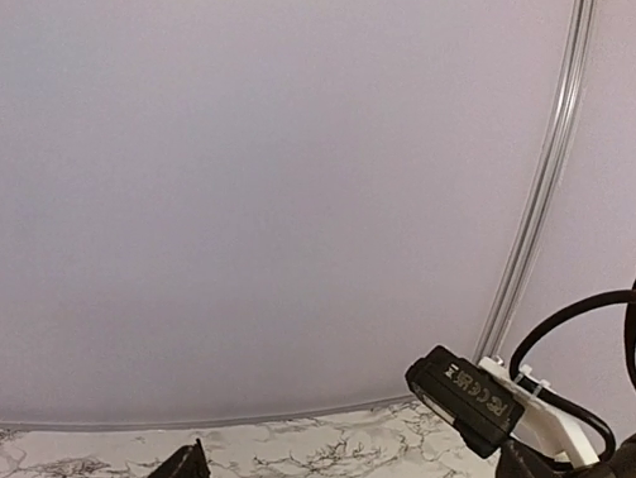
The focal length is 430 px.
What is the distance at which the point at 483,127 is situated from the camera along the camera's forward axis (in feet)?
2.03

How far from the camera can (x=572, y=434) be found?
133 millimetres

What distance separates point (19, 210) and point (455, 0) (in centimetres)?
63.3

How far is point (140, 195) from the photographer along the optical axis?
1.547 ft

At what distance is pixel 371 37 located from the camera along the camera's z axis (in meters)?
0.51

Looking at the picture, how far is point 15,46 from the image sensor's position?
35.6cm

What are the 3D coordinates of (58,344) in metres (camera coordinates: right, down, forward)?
(-0.347, 0.137, 0.486)

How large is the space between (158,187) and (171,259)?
0.09 meters

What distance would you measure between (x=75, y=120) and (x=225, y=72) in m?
0.18

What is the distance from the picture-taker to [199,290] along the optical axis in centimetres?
54.1

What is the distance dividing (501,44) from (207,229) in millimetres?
514

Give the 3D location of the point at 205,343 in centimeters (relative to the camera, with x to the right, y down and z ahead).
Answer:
(-15.8, 14.4, 56.9)

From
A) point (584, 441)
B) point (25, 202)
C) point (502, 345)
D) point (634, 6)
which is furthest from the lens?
point (502, 345)

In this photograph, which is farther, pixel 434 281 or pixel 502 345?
pixel 502 345

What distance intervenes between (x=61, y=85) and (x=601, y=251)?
0.80 meters

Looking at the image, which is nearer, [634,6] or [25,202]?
[25,202]

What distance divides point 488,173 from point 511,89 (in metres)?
0.15

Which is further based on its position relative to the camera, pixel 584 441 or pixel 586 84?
pixel 586 84

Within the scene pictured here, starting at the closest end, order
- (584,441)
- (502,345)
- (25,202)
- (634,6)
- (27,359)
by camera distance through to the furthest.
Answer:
(584,441)
(25,202)
(27,359)
(634,6)
(502,345)

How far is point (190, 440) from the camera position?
1.801 ft

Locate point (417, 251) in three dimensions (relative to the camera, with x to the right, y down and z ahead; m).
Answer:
(0.156, 0.019, 0.654)

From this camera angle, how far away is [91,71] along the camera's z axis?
1.317ft

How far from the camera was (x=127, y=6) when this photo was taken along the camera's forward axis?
15.38 inches
